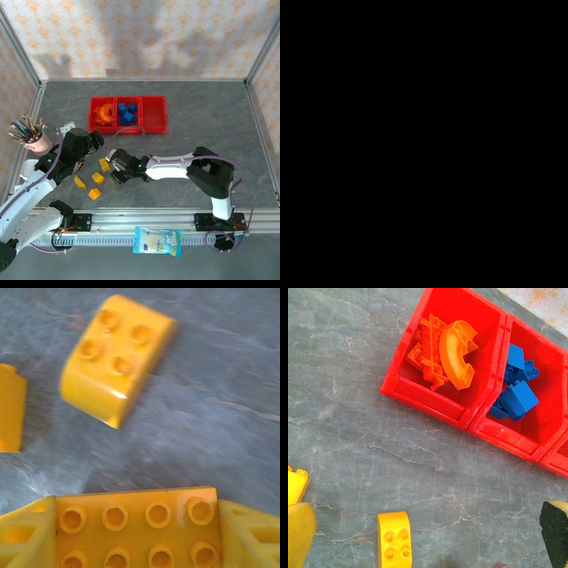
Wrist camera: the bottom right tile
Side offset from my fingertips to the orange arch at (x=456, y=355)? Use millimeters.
right by 39 millimeters
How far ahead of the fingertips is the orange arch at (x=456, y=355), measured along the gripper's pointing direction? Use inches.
9.6 inches
